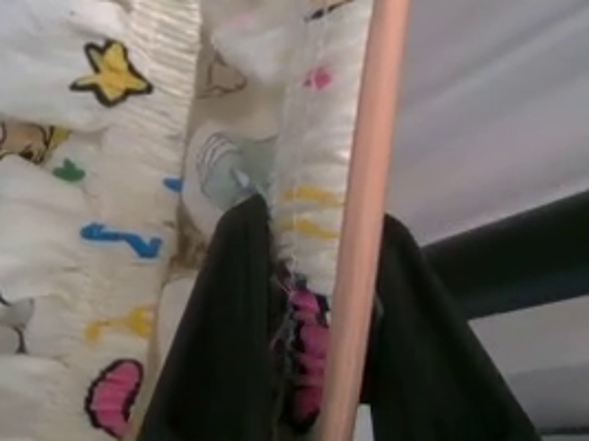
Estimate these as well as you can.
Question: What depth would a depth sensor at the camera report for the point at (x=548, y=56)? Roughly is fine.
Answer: roughly 33 inches

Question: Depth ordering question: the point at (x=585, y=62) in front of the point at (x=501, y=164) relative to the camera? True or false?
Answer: true

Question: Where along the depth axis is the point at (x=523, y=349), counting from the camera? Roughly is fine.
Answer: roughly 53 inches

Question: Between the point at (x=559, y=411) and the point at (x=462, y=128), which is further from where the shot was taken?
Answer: the point at (x=559, y=411)

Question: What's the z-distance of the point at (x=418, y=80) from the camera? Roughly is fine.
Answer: roughly 37 inches

